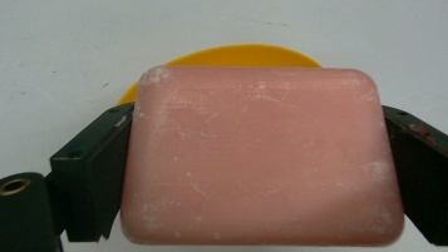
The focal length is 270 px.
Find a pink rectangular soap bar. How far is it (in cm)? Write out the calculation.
Pixel: (260, 168)
Edge pixels: (128, 155), (391, 157)
Size in pixels = sqrt((391 - 128)^2 + (157 - 155)^2) = 263 px
True size: about 7.3 cm
Distance from the camera = focal length * true size / size in pixels = 270 * 7.3 / 263 = 7.5 cm
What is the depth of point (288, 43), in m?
0.236
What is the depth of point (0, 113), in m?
0.199
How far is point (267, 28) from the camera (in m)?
0.242
